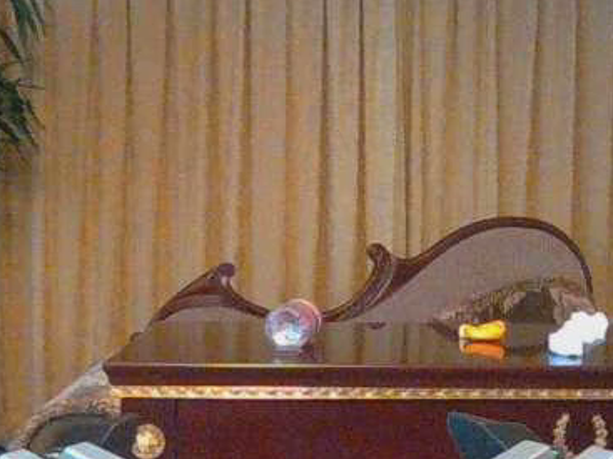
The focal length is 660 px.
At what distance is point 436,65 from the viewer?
10.114ft

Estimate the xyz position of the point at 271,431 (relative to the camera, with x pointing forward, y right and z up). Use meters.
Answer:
(0.804, -0.044, -0.252)

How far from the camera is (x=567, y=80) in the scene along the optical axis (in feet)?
10.323

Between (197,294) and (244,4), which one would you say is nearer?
(197,294)

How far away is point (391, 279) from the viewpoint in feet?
8.167

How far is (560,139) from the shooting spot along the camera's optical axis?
3.128 m

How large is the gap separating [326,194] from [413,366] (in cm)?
219.8

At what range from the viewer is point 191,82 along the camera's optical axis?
2961 millimetres

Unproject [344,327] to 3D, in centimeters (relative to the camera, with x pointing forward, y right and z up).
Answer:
(110.7, 6.4, -16.7)

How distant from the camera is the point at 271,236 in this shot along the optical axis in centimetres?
296.2

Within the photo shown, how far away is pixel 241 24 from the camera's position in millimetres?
2993

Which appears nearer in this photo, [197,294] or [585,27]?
[197,294]

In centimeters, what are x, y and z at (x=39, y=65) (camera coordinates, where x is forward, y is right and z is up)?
(289.4, -118.6, 72.6)

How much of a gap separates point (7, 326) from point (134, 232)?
27.74 inches

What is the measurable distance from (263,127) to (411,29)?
2.673 feet

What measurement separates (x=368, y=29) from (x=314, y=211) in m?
0.847

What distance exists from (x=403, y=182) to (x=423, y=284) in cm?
71.2

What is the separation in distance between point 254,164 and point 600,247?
1642 millimetres

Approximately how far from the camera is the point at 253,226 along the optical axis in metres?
2.962

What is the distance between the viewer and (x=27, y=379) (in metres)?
2.826

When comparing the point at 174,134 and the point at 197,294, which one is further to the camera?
the point at 174,134
